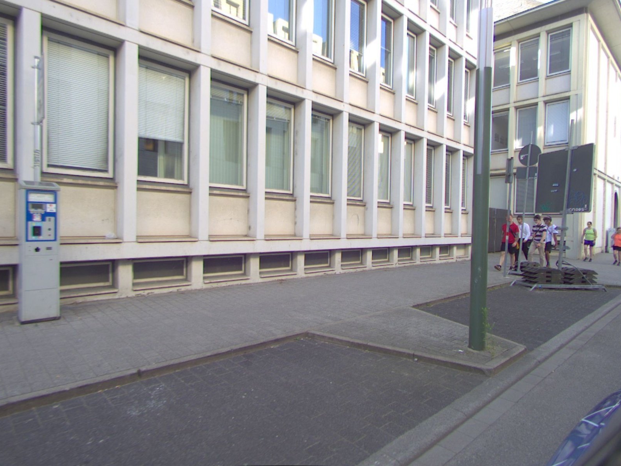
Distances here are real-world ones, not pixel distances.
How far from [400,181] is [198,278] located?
6794 millimetres

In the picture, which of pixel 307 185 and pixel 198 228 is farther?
pixel 307 185

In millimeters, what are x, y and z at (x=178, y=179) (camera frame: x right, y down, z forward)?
(-2361, -908, 6730)

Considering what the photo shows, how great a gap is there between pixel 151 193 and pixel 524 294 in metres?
8.07

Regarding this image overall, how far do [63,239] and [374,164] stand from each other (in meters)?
7.57

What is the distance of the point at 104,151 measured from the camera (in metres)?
5.85

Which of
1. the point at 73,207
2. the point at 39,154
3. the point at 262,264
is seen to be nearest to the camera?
the point at 39,154

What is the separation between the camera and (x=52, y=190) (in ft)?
15.0

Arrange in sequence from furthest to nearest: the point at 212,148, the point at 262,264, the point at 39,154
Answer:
the point at 262,264, the point at 212,148, the point at 39,154

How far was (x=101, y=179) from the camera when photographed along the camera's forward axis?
581 centimetres

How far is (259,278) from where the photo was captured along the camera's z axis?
7.91 meters

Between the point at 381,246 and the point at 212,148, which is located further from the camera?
the point at 381,246

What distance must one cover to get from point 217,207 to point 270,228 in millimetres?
1372

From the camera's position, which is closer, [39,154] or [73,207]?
[39,154]

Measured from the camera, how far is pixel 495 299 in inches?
315

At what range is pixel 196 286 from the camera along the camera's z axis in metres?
6.86

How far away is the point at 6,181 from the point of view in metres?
4.91

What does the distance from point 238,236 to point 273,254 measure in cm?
132

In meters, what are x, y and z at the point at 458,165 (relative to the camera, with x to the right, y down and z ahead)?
(5.35, -2.36, 14.31)

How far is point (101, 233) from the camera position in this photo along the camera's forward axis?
5.79 m

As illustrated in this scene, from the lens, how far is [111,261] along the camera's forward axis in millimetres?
5968

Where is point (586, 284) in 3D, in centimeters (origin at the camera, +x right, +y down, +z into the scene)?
(680, 123, 1004)

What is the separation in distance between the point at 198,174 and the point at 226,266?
74.8 inches
